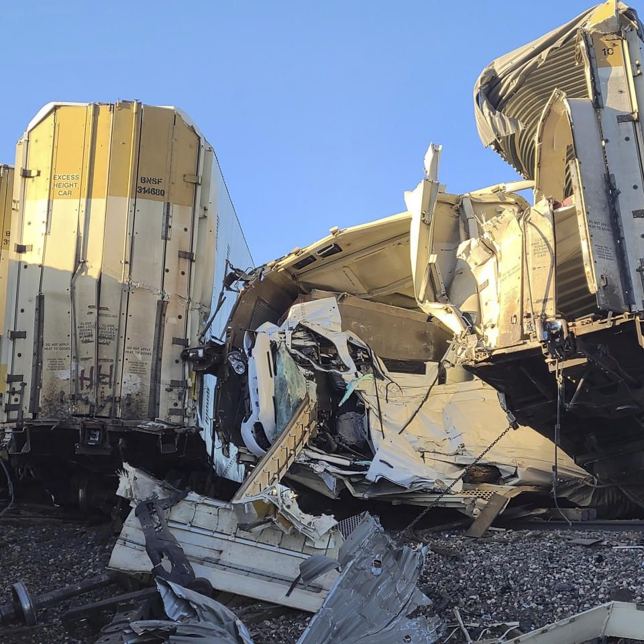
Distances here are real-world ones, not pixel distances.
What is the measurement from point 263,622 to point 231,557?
1.94 feet

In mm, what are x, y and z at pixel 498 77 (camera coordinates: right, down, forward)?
(2076, -2872, 8523)

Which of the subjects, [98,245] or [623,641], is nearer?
[623,641]

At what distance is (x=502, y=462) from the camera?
7.89 m

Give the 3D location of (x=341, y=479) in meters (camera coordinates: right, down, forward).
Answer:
(0.20, 1.63, 7.47)

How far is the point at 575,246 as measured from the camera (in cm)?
695

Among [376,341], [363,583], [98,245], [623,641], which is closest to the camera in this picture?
[623,641]

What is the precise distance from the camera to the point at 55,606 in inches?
197

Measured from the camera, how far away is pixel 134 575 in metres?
5.02

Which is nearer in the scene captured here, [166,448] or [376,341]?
[166,448]

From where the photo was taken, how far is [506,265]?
6.98m

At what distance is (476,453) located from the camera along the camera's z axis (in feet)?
26.2

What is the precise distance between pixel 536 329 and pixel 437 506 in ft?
7.33

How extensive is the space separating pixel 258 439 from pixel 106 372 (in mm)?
1801

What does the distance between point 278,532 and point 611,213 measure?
387 cm

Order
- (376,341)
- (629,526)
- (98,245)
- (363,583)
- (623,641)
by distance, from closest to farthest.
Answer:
(623,641) → (363,583) → (629,526) → (98,245) → (376,341)

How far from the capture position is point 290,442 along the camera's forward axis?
7.20 meters

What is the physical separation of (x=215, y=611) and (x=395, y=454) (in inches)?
158

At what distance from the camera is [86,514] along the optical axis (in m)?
7.52

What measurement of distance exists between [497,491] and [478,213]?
323 centimetres

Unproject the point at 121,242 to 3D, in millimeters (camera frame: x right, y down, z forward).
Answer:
(-2023, -803, 7332)

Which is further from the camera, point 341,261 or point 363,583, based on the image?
point 341,261

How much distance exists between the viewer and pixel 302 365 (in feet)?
26.5
